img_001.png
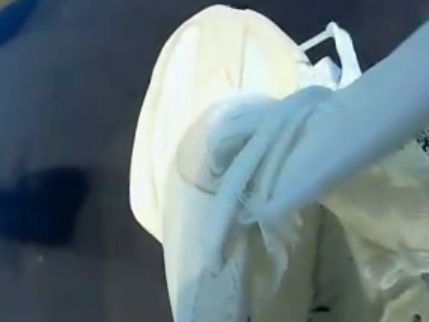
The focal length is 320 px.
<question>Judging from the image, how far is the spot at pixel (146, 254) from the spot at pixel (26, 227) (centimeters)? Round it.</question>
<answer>Around 13 cm.</answer>
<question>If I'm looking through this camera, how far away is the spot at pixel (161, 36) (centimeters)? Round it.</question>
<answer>Its depth is about 25 cm.</answer>
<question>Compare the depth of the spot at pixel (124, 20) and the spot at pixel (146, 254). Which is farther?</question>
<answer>The spot at pixel (124, 20) lies farther out.</answer>
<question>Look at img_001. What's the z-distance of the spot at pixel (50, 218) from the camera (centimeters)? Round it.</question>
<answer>Around 25 cm.</answer>
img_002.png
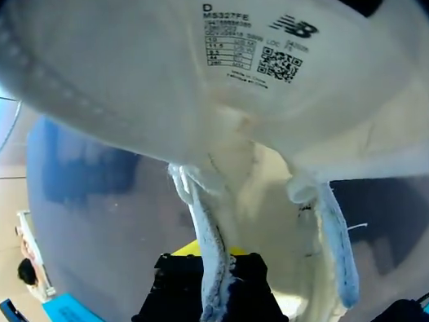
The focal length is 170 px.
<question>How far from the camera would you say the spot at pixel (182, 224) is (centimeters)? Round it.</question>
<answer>17 cm, roughly.</answer>
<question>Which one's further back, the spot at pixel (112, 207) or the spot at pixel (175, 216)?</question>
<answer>The spot at pixel (112, 207) is further.</answer>
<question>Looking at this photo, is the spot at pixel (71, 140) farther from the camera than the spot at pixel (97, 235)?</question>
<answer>Yes.</answer>
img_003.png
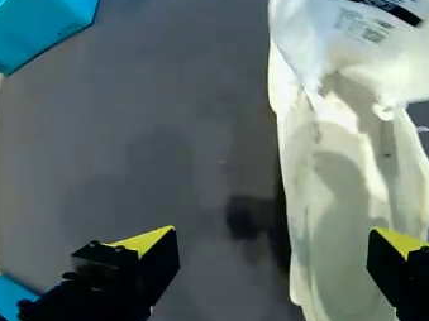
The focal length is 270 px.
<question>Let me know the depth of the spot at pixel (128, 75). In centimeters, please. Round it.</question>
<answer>The camera is 29 cm from the spot at pixel (128, 75).</answer>
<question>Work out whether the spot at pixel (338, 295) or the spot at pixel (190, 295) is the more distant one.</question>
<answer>The spot at pixel (190, 295) is further.</answer>
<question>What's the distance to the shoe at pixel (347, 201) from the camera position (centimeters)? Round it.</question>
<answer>Looks like 19 cm.</answer>
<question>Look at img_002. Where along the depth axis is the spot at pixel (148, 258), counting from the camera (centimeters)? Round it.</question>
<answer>The spot at pixel (148, 258) sits about 18 cm away.</answer>
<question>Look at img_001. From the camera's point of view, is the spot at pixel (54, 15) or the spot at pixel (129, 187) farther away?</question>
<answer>My answer is the spot at pixel (54, 15).</answer>
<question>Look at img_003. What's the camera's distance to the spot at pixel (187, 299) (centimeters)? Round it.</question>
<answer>Maybe 24 cm.</answer>
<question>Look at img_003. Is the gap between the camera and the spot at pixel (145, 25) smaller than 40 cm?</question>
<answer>Yes.</answer>
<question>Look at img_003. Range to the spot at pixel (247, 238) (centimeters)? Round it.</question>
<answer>The spot at pixel (247, 238) sits about 22 cm away.</answer>
